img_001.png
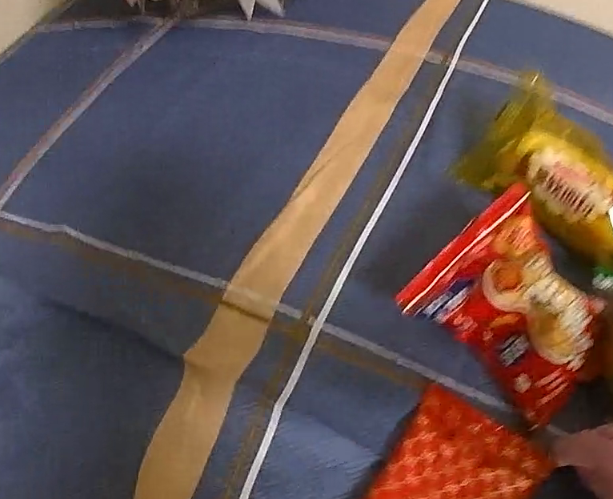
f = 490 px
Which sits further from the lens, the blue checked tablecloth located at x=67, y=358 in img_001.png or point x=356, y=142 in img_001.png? Point x=356, y=142 in img_001.png
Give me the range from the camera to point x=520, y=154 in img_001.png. Approximately 21.5 cm
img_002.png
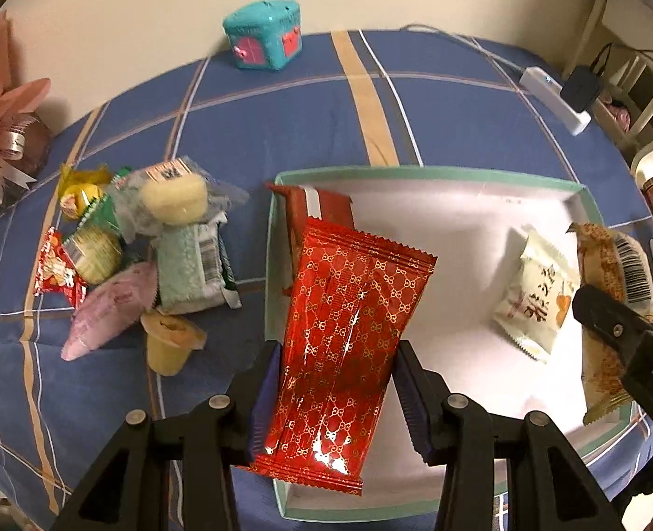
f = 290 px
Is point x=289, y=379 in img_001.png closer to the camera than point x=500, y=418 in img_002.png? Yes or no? No
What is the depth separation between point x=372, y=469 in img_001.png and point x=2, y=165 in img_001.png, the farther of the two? Approximately 13.8 cm
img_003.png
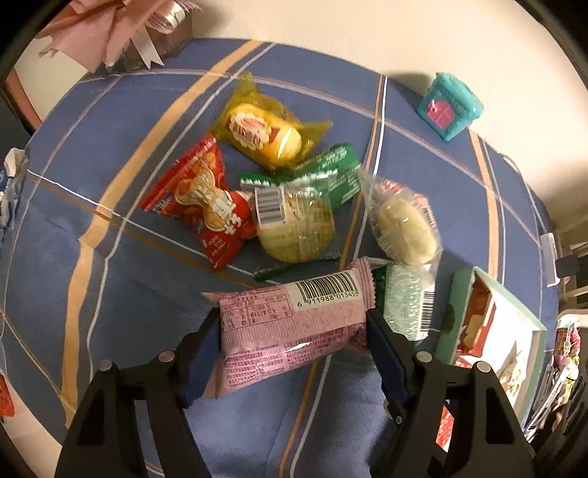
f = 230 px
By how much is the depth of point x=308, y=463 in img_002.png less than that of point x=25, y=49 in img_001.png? 32.6 cm
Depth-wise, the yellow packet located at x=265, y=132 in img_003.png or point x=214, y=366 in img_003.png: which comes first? Point x=214, y=366 in img_003.png
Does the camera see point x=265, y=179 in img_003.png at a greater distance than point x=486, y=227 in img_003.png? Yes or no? No
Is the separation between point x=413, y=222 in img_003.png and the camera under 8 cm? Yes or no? No
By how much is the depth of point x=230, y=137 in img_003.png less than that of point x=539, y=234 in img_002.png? 3.0 cm
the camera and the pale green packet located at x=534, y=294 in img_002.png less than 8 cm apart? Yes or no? No
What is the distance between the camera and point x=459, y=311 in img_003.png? Approximately 16.0 cm
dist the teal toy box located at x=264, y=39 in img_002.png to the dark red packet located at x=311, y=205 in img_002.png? Approximately 24.4 cm
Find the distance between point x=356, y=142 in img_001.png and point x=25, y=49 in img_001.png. Approximately 38.3 cm
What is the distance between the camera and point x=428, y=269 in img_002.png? Approximately 11.7 cm
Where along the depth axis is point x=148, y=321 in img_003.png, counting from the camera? Approximately 14.3 cm
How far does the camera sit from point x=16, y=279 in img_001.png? Approximately 24.2 cm
